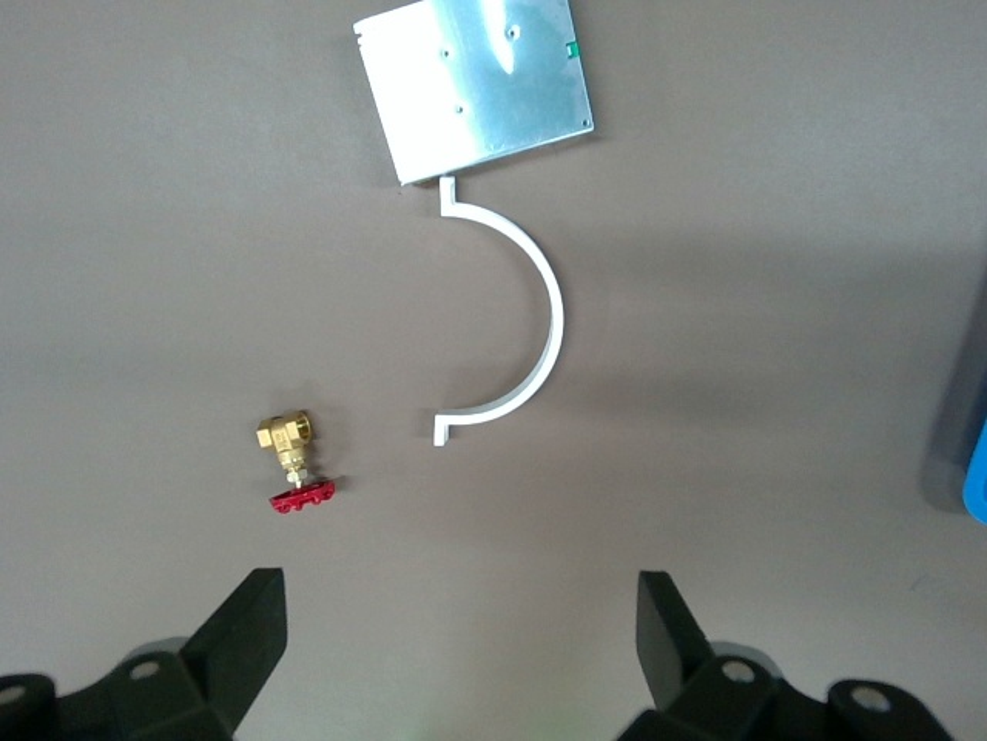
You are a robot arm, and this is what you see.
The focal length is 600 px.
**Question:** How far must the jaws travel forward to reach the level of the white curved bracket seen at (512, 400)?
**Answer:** Looking down the gripper's axis, the fingertips are behind the white curved bracket seen at (512, 400) by 28.7 centimetres.

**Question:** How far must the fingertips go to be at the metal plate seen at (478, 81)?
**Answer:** The metal plate seen at (478, 81) is located 32.3 centimetres from the end effector's fingertips.

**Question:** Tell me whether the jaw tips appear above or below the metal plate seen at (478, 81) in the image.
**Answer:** In the image, the jaw tips are below the metal plate seen at (478, 81).

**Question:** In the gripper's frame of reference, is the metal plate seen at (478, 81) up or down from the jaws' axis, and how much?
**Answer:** The gripper's vertical error to the metal plate seen at (478, 81), expressed in its own frame, is 22.8 centimetres up.

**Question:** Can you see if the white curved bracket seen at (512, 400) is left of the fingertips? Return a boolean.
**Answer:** false

